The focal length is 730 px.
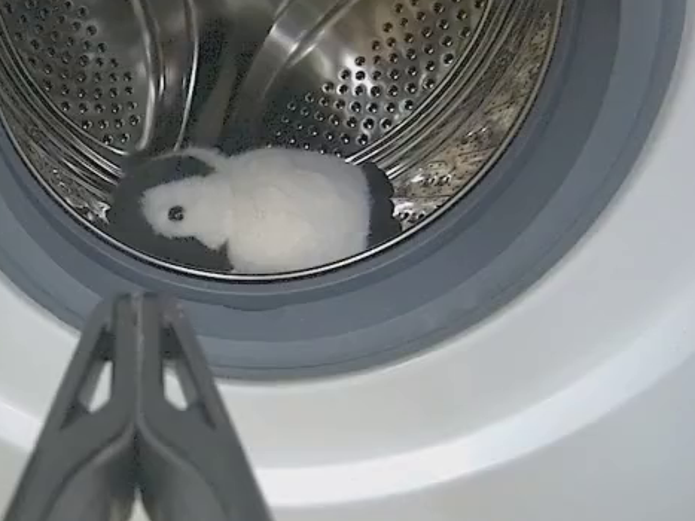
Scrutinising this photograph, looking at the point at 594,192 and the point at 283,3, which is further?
the point at 283,3

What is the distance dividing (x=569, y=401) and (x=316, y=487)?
0.487 feet

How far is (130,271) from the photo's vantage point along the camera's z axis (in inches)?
17.41

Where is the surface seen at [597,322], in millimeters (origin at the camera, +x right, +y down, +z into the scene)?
(125, 33, 424)

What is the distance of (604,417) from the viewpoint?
1.411 ft

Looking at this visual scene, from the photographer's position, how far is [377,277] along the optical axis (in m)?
0.454

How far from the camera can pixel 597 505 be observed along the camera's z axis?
0.469 m

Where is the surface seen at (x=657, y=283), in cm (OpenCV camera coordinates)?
(14.9, 1.2, 41.5)

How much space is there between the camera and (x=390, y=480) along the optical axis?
0.446 m

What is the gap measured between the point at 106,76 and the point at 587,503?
1.770 ft

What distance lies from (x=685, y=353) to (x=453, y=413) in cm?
11.8

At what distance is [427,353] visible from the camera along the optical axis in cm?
42.2

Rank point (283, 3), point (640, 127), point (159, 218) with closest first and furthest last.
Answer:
point (640, 127) → point (159, 218) → point (283, 3)

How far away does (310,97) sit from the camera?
753 mm

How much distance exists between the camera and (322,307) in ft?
1.445

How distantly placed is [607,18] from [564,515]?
0.929ft

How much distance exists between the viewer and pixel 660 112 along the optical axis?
1.195 ft

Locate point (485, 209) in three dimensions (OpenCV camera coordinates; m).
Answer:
(0.071, -0.028, 0.432)

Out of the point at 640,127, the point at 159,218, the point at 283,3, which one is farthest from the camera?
the point at 283,3

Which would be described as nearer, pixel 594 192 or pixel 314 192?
pixel 594 192

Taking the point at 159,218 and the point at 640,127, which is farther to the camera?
the point at 159,218

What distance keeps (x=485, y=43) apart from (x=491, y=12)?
29 millimetres

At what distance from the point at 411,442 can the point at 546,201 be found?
160 mm
